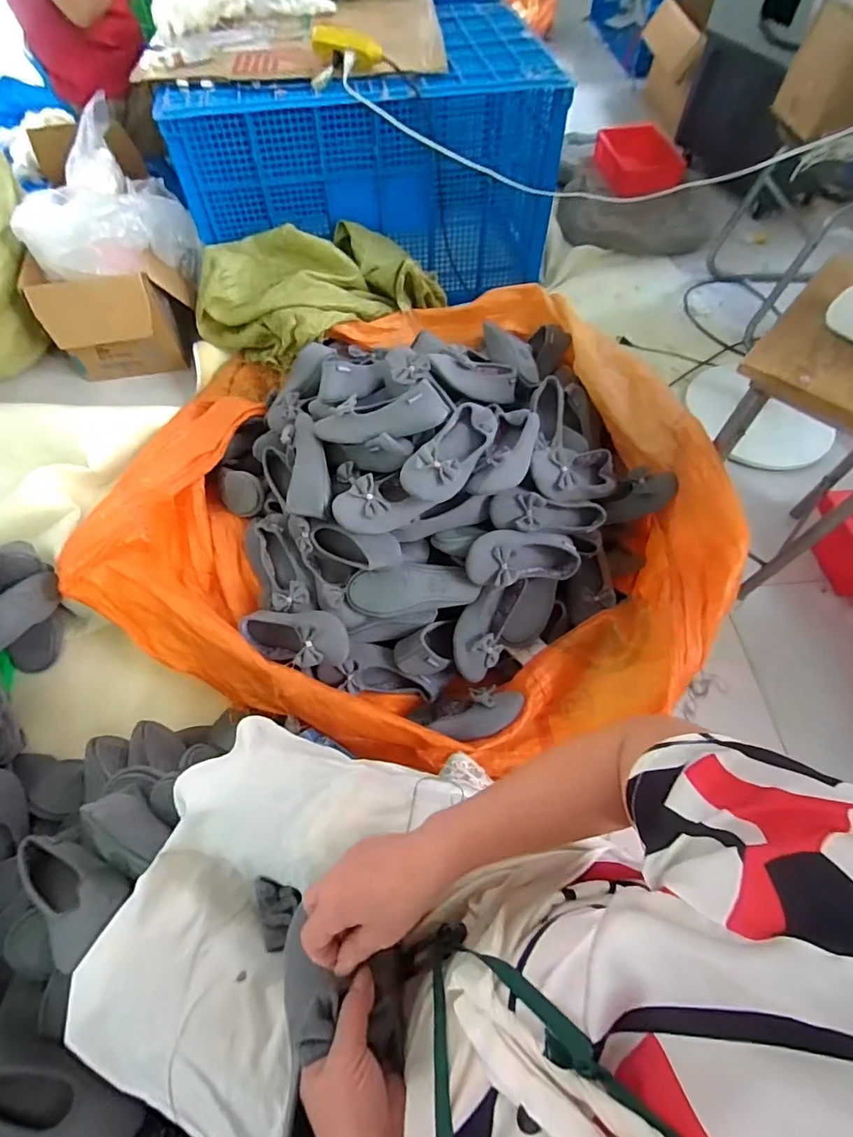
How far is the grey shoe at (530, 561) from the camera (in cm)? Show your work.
Opposite edges: (466, 559), (581, 559)
Actual size parallel to the image plane ≈ 21.0 cm
Apparent size = 581 − 466 = 115 px
Focal length ≈ 490 px
Distance from the camera = focal length × actual size ÷ apparent size = 490 × 21.0 ÷ 115 = 89.5 cm
